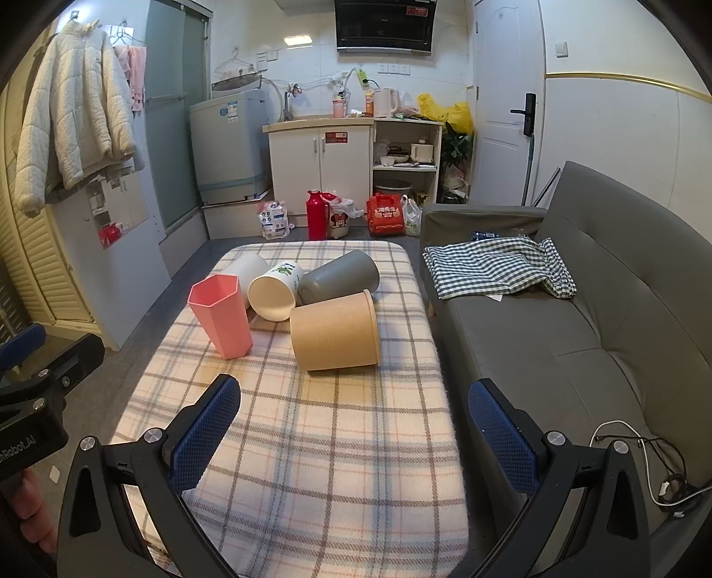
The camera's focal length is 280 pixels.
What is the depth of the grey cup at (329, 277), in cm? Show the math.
Real size ≈ 11.1 cm
Edges: (300, 283), (377, 269)
Size in the image = √((377 − 300)² + (283 − 269)²) = 78 px
Depth = focal length × real size / size in the image = 280 × 11.1 / 78 = 39.8 cm
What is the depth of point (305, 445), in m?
0.24
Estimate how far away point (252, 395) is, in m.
0.28
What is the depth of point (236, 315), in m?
0.29
